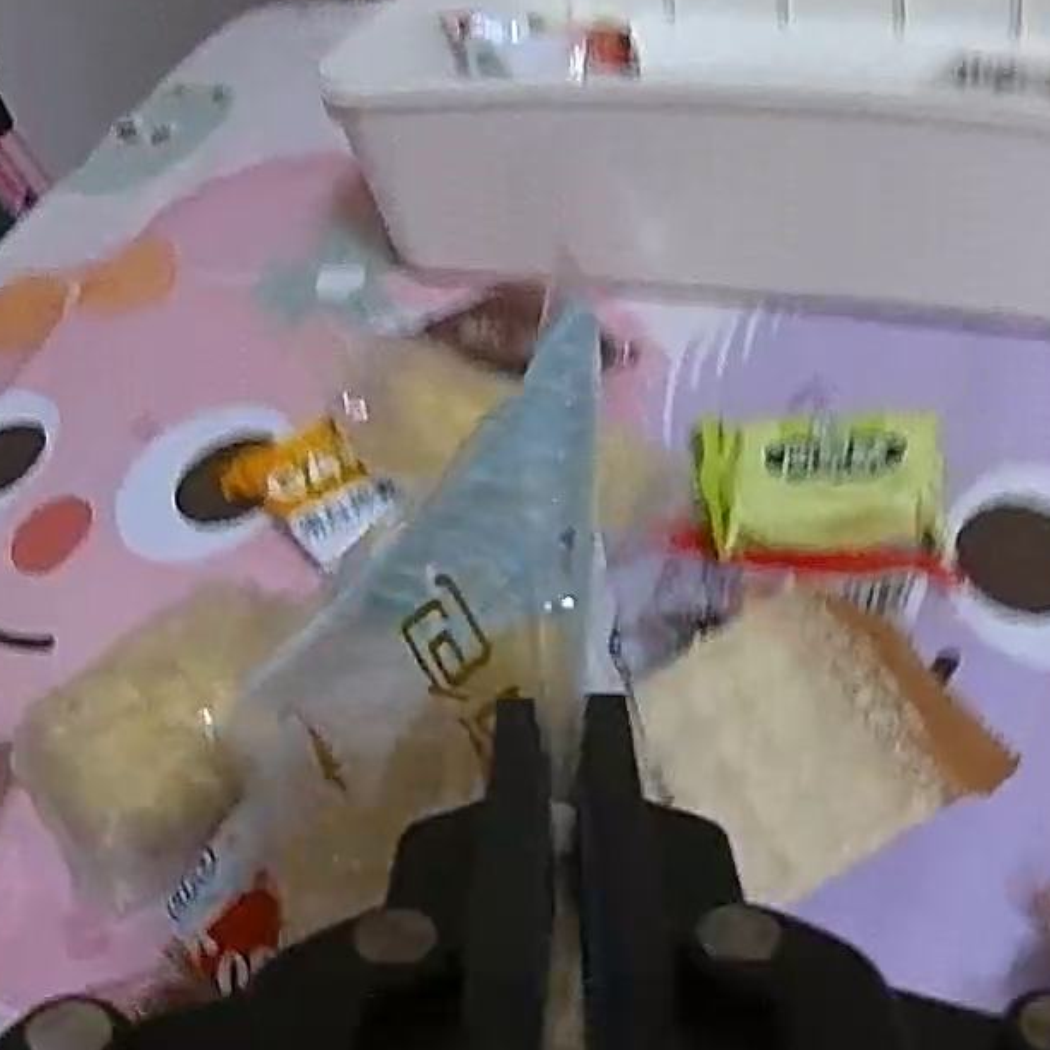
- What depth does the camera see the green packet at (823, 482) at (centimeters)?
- about 26.9 cm
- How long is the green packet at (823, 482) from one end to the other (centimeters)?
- about 6.6 cm
